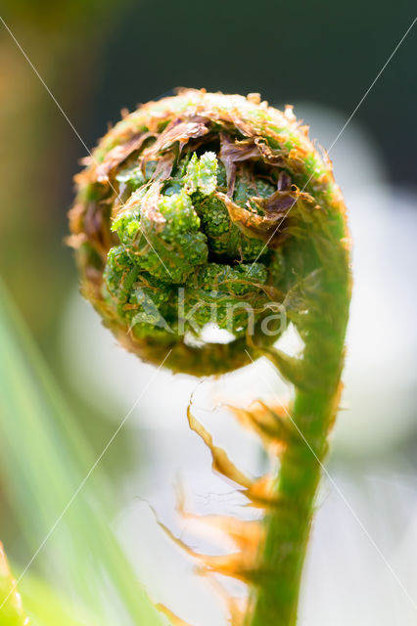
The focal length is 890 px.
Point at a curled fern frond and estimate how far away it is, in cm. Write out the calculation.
Location: (238, 273)
Edges: (179, 93), (293, 625)
Size in pixels = sqrt((293 - 179)**2 + (625 - 93)**2) = 544 px
True size ~ 5.9 cm
Distance from the camera = focal length * true size / size in pixels = 890 * 5.9 / 544 = 9.7 cm
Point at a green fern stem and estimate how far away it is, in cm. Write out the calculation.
Location: (305, 435)
Edges: (270, 623), (341, 215)
Size in pixels = sqrt((341 - 270)**2 + (623 - 215)**2) = 414 px
True size ~ 4.3 cm
Distance from the camera = focal length * true size / size in pixels = 890 * 4.3 / 414 = 9.2 cm
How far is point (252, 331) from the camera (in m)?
0.100
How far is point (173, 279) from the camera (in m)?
0.097
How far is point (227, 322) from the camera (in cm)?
9.9
